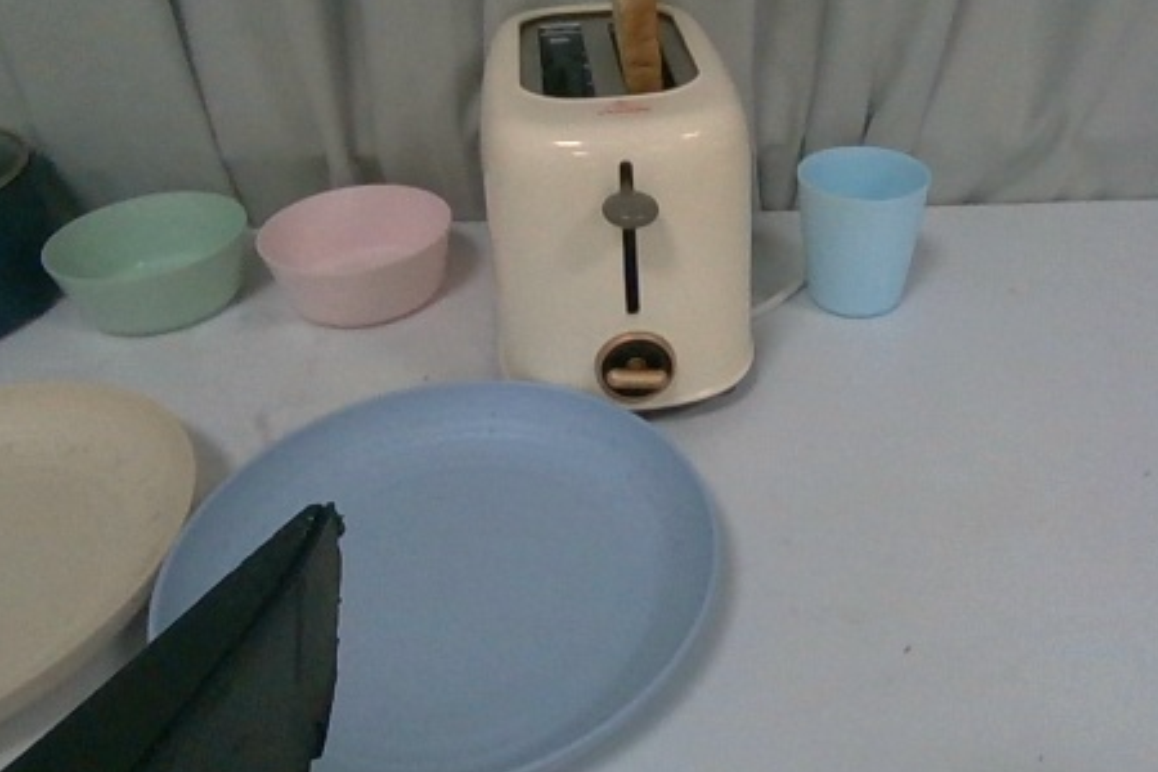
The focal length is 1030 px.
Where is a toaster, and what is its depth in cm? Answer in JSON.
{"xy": [618, 196], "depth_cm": 45.7}
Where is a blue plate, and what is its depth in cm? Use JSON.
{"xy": [533, 536], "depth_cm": 45.8}
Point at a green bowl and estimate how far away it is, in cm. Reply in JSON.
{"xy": [160, 240], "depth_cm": 67.9}
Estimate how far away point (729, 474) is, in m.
0.50
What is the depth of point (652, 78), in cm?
52.0
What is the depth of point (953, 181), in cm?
71.4
